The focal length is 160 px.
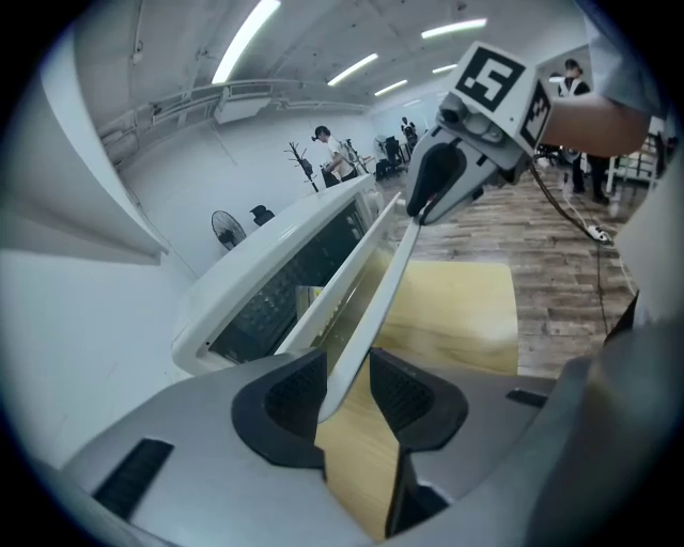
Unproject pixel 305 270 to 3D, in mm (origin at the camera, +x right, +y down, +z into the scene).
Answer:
(-129, -1, 499)

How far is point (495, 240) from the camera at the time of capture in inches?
45.97

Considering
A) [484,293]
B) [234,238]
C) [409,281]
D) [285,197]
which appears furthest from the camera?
[285,197]

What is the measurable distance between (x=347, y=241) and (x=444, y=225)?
1.812 m

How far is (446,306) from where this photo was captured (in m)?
0.312

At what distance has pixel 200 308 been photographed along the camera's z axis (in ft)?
0.429

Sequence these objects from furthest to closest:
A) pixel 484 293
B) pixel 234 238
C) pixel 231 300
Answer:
pixel 234 238, pixel 484 293, pixel 231 300

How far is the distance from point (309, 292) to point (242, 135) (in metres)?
3.897

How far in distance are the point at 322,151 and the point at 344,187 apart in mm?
4557

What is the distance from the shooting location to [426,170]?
6.38 inches

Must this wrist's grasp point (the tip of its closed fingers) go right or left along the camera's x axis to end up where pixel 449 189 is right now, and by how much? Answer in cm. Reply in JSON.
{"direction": "right", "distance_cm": 9.9}

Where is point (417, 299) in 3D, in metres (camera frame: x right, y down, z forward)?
(0.168, 0.067, 0.359)

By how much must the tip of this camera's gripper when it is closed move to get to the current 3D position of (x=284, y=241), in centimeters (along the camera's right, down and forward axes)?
(-7.8, -8.7, 6.6)

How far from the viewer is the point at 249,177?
251.0cm

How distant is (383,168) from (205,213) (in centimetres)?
481.4

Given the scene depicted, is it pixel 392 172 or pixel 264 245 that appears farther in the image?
pixel 392 172

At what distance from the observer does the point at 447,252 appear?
138.4cm

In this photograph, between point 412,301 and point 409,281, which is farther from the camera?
point 409,281

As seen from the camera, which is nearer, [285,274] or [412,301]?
[412,301]

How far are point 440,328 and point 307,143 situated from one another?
4624 millimetres

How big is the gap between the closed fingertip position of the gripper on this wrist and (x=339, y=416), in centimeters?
24.3

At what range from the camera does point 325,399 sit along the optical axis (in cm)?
8.4

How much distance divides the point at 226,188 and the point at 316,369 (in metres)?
3.346

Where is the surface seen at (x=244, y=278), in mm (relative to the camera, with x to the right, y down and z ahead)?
(-100, 7, 143)

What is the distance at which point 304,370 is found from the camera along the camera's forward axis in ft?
0.230

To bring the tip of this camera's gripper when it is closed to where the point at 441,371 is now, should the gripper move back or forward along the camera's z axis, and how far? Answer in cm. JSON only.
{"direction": "back", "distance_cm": 5.2}

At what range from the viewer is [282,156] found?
2.933 metres
